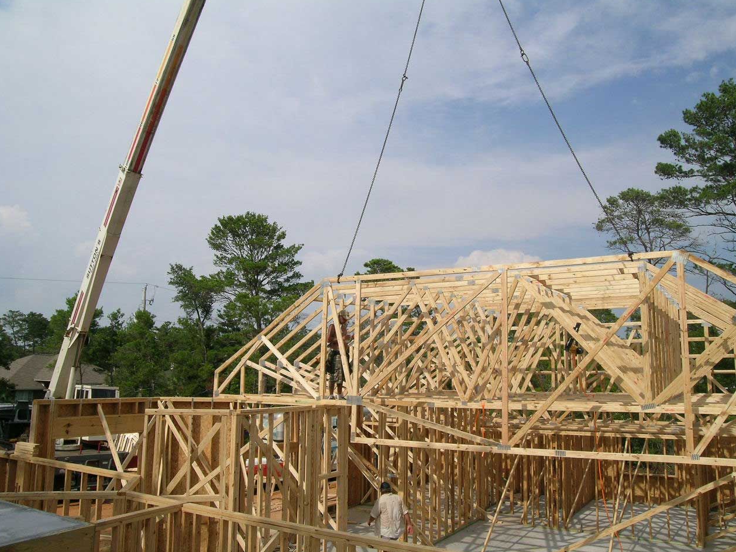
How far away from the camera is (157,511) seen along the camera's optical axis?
7164 mm

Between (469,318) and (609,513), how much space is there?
7.21 m

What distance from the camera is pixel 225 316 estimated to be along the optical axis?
34136 mm

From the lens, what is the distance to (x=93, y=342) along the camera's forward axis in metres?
37.1

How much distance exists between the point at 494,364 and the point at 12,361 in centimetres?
5152

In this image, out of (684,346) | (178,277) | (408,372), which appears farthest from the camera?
(178,277)

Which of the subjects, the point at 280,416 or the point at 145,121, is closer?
the point at 145,121

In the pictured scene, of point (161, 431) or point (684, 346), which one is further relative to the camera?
point (161, 431)

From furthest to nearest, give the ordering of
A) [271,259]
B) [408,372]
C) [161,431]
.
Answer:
[271,259]
[408,372]
[161,431]

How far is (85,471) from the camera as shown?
9803 millimetres

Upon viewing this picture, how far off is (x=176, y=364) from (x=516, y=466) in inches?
837

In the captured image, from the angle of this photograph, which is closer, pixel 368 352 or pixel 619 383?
pixel 619 383

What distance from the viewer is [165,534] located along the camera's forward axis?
30.2 feet

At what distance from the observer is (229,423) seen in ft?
29.2

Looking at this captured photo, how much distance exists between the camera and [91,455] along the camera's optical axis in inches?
656

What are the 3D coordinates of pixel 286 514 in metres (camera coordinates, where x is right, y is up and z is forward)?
(-1.25, -3.67, 8.81)

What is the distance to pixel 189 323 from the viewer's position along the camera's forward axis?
33.6m

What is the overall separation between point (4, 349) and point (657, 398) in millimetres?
57088

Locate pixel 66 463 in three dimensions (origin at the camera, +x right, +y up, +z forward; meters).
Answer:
(-5.20, -3.25, 9.94)

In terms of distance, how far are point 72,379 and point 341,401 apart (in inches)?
238

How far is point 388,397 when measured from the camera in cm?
1167

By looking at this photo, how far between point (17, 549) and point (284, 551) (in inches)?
271

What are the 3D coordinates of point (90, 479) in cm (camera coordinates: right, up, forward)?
(-877, -644, 1821)
